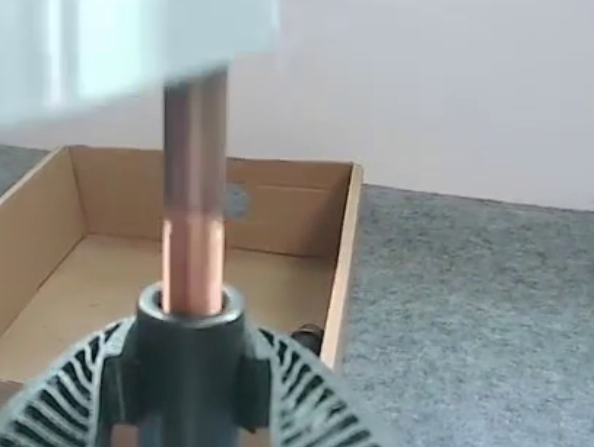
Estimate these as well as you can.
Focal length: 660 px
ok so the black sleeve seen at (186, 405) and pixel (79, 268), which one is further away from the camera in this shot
pixel (79, 268)

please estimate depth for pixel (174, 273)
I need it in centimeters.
10.7 centimeters

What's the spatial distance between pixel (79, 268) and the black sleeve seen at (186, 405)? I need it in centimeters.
29.9 centimeters

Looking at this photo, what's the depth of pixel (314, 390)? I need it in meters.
0.104 meters

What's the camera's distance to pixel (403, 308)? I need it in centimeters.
36.3 centimeters

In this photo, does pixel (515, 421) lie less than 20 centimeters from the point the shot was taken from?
no

